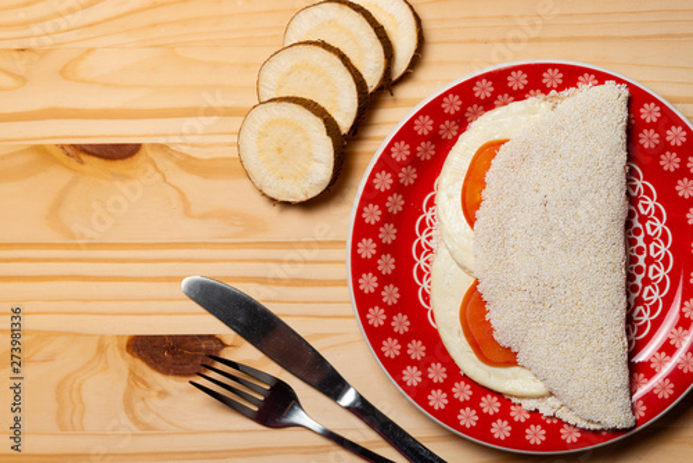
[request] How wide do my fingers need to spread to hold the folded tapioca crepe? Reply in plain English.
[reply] Edge to edge, the folded tapioca crepe spans 8.2 cm.
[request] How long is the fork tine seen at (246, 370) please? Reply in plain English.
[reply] Judging from the image, the fork tine seen at (246, 370) is about 4.3 cm long.
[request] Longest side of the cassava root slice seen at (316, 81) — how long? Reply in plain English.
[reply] The estimate for the length of the cassava root slice seen at (316, 81) is 6.3 cm.
